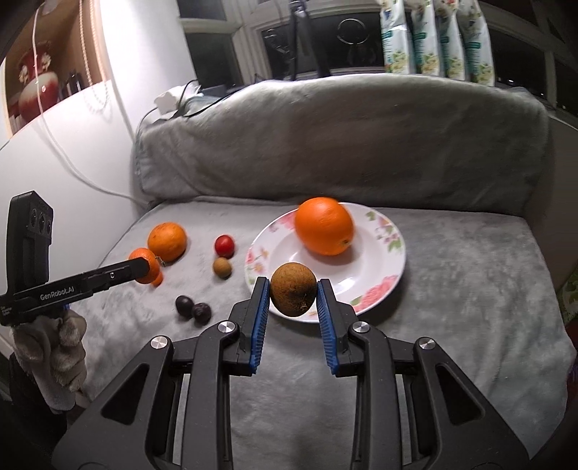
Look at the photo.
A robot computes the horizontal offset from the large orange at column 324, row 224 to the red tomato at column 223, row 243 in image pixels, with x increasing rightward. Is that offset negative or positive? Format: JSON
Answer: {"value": "negative"}
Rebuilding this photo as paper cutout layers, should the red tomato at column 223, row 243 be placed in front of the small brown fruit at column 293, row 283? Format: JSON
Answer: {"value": "no"}
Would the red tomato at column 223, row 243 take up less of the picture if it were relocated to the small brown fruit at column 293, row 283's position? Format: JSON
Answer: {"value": "no"}
